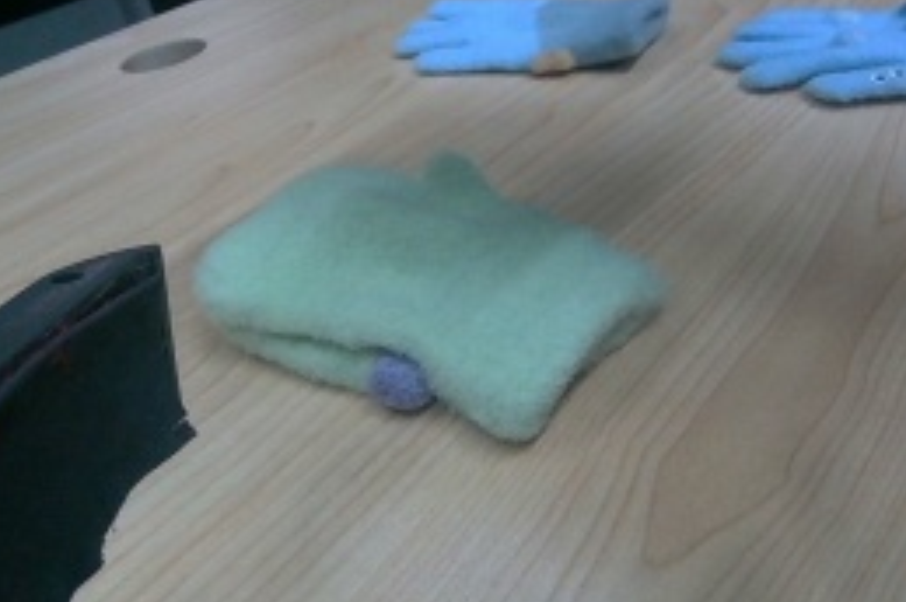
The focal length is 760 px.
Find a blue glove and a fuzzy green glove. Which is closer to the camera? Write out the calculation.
Blue glove: pixel (540, 33), depth ≈ 34.0 cm
Fuzzy green glove: pixel (397, 281), depth ≈ 18.8 cm
Depths: 18.8 < 34.0
Answer: fuzzy green glove
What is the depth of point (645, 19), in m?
0.33
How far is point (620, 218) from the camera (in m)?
0.23
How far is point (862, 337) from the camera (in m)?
0.18
